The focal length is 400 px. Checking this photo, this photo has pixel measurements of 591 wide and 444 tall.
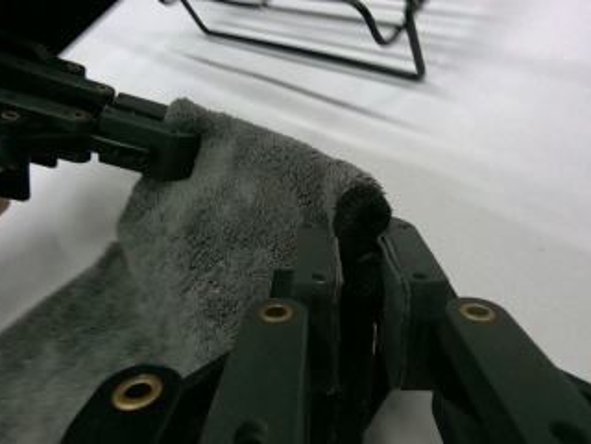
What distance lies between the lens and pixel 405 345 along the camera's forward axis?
76 millimetres

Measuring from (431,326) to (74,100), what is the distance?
0.184 metres

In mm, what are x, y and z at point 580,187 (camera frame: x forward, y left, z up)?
(141, -105, 13)

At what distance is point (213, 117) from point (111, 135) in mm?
42

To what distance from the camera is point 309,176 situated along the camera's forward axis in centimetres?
11.8

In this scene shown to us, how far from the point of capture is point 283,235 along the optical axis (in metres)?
0.124

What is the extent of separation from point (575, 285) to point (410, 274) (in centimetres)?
8.7

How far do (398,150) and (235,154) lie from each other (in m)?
0.075

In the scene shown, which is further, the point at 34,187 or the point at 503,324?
the point at 34,187

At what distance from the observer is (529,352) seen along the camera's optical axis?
0.057m

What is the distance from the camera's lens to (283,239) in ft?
0.406

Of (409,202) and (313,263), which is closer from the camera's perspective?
(313,263)

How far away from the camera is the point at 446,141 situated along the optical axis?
0.176 meters

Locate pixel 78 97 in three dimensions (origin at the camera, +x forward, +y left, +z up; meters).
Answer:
(0.185, 0.097, 0.056)

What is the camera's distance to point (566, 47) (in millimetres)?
175

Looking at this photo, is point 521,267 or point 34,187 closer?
point 521,267

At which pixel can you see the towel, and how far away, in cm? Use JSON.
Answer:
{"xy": [205, 241], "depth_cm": 16.2}

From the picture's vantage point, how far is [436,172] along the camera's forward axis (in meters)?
0.169
